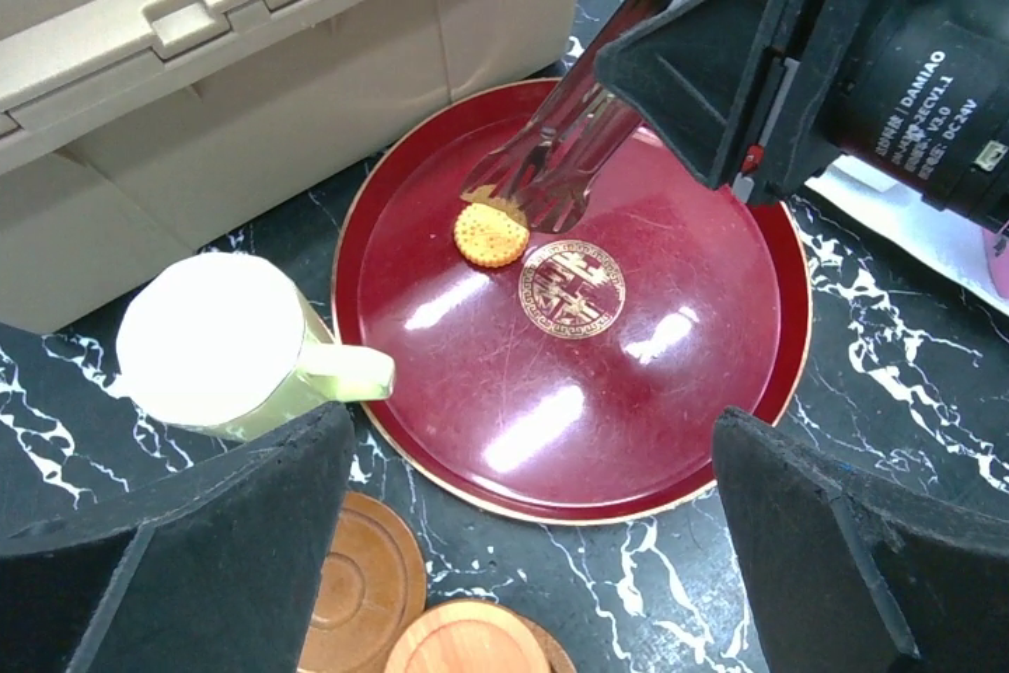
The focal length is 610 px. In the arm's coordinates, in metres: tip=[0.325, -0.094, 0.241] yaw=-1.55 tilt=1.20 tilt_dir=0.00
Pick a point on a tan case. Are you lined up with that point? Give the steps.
Tan case: at (128, 154)
Going straight down, the gripper lands at: (515, 492)
Offset right in the image: about -0.198 m
Offset up in the image: about 0.152 m
Image right, in the arm's axes = (cos(yaw), sin(yaw)) = (cos(-1.55), sin(-1.55)) = (0.021, -1.000)
Image up, in the arm's axes = (-sin(yaw), cos(yaw)) = (1.000, 0.021)
Move = offset right * image right + offset up * image up = -0.198 * (0.021, -1.000) + 0.152 * (1.000, 0.021) = (0.148, 0.201) m
New position = tip + move = (0.325, -0.094) + (0.148, 0.201) = (0.473, 0.107) m
Length of the move = sqrt(0.148^2 + 0.201^2) = 0.250 m
Lined up (within 0.02 m)? 0.250 >= 0.02, so no
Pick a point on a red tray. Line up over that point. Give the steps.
Red tray: at (578, 356)
Going straight down, the gripper lands at: (515, 492)
Offset right in the image: about 0.039 m
Offset up in the image: about 0.084 m
Image right, in the arm's axes = (cos(yaw), sin(yaw)) = (cos(-1.55), sin(-1.55)) = (0.021, -1.000)
Image up, in the arm's axes = (-sin(yaw), cos(yaw)) = (1.000, 0.021)
Move = offset right * image right + offset up * image up = 0.039 * (0.021, -1.000) + 0.084 * (1.000, 0.021) = (0.085, -0.037) m
New position = tip + move = (0.325, -0.094) + (0.085, -0.037) = (0.410, -0.131) m
Length of the move = sqrt(0.085^2 + (-0.037)^2) = 0.093 m
Lined up before the move (within 0.02 m)? 0.093 >= 0.02, so no
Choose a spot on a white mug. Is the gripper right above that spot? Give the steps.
White mug: at (230, 358)
Going straight down, the gripper lands at: (515, 492)
Offset right in the image: about -0.129 m
Offset up in the image: about 0.047 m
Image right, in the arm's axes = (cos(yaw), sin(yaw)) = (cos(-1.55), sin(-1.55)) = (0.021, -1.000)
Image up, in the arm's axes = (-sin(yaw), cos(yaw)) = (1.000, 0.021)
Move = offset right * image right + offset up * image up = -0.129 * (0.021, -1.000) + 0.047 * (1.000, 0.021) = (0.044, 0.130) m
New position = tip + move = (0.325, -0.094) + (0.044, 0.130) = (0.369, 0.036) m
Length of the move = sqrt(0.044^2 + 0.130^2) = 0.137 m
Lined up (within 0.02 m)? 0.137 >= 0.02, so no
